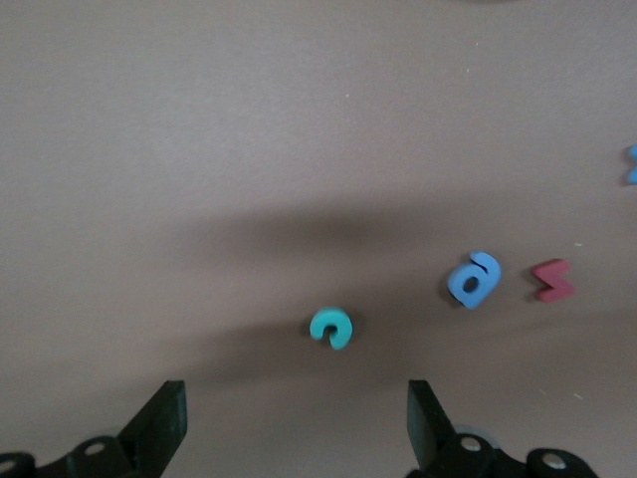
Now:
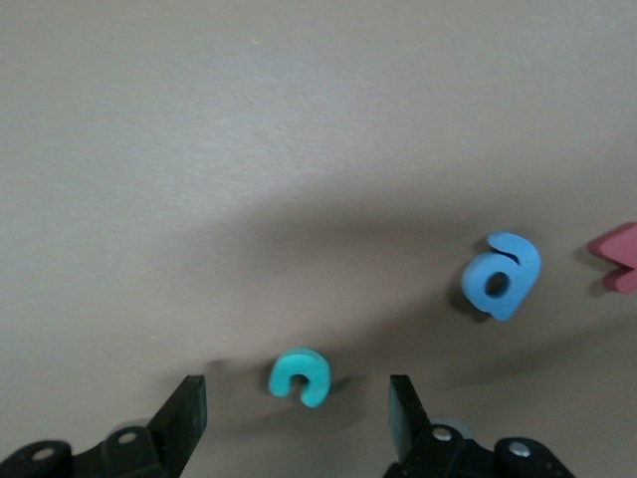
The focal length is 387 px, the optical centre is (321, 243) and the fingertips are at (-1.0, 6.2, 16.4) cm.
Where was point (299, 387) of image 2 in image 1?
[328, 333]
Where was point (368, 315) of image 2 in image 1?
[383, 291]
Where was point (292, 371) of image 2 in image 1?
[326, 321]
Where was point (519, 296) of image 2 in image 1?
[483, 294]
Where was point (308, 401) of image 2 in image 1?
[334, 345]
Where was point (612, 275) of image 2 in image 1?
[541, 290]
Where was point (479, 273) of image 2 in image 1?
[461, 275]
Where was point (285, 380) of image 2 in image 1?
[322, 327]
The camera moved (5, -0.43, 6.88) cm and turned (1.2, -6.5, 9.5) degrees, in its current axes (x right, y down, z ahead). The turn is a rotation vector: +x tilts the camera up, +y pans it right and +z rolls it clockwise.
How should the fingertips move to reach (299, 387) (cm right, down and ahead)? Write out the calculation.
Match in image 1: (328, 333)
Lens distortion: small
With the camera's turn undone = (328, 333) rotated by (-1.2, 6.5, -9.5) degrees = (388, 336)
Disparity in x = 388 - 299 = 89 px
Pixels from centre = 388 - 321 = 67 px
Depth = (focal length * move right - pixels from centre * move ahead) / disparity = (387 * 5 - 67 * 6.88) / 89 = (1935 - 460.96) / 89 = 1474.04 / 89 = 16.6 cm
Right of the camera = (x - centre x) * depth / focal length = (299 - 321) * 16.6 / 387 = -0.9 cm
Down from the camera = (y - centre y) * depth / focal length = (387 - 243) * 16.6 / 387 = 6.2 cm
Offset = (right, down, depth) - fingertips = (-0.9, 6.2, 16.6) - (-1.0, 6.2, 16.4) = (0.1, 0.0, 0.2) cm
Would closing now pinch that exact spot? yes
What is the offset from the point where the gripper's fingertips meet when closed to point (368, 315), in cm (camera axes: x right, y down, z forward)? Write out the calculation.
Match in image 1: (383, 291)
Lens distortion: small
With the camera's turn undone = (383, 291) rotated by (-1.2, 6.5, -9.5) degrees = (437, 286)
Disparity in x = 437 - 368 = 69 px
Pixels from centre = 437 - 321 = 116 px
Depth = (focal length * move right - pixels from centre * move ahead) / disparity = (387 * 5 - 116 * 6.88) / 69 = (1935 - 798.08) / 69 = 1136.92 / 69 = 16.5 cm
Right of the camera = (x - centre x) * depth / focal length = (368 - 321) * 16.5 / 387 = 2.0 cm
Down from the camera = (y - centre y) * depth / focal length = (315 - 243) * 16.5 / 387 = 3.1 cm
Offset = (right, down, depth) - fingertips = (2.0, 3.1, 16.5) - (-1.0, 6.2, 16.4) = (3.0, -3.1, 0.1) cm
Would closing now pinch that exact spot? no
